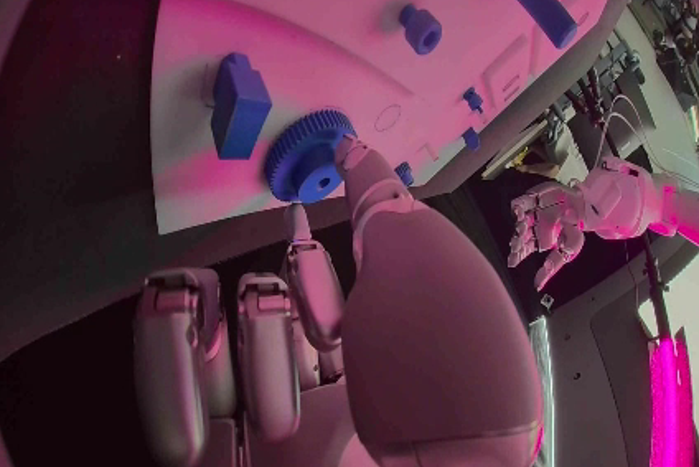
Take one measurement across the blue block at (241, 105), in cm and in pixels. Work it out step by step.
Actual span ≈ 3.2 cm
Edge pixels: (238, 158), (244, 54)
Span in the image = √((244 - 238)² + (158 - 54)²) = 104 px
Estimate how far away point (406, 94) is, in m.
0.139
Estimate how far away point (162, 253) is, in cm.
12.5
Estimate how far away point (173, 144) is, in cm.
7.3
